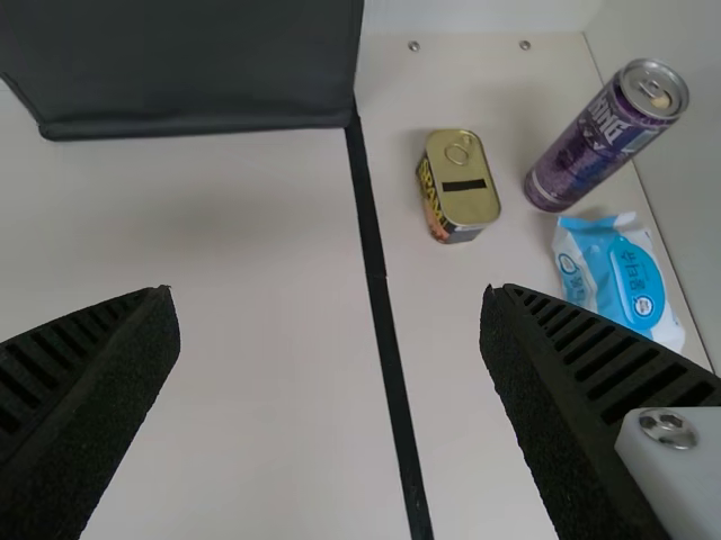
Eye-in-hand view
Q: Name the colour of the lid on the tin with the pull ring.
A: The lid is gold.
Q: Tell me the distance from the camera to the surface at (x=673, y=397).
A: I'd estimate 2.8 in.
Q: I'd like the distance from the camera to the surface at (x=366, y=69).
A: Estimated at 19.3 in.
Q: What is the direct line distance between the surface at (x=206, y=383) and the surface at (x=509, y=476)?
A: approx 10.3 in
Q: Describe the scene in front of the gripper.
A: A pale surface is divided by a black strip, with a few packaged items to the right of the strip and a dark panel-like object at the upper left. The items are a tall drink can, a flat tin with a pull ring and a soft packet. Two dark, ridged gripper fingers reach in from the lower left and lower right.
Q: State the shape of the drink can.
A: The drink can is a tall cylinder.
Q: What distance separates the wet wipes pack at (x=632, y=285) from the camera?
A: I'd estimate 14.8 in.
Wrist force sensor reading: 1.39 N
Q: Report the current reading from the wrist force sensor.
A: 1.39 N
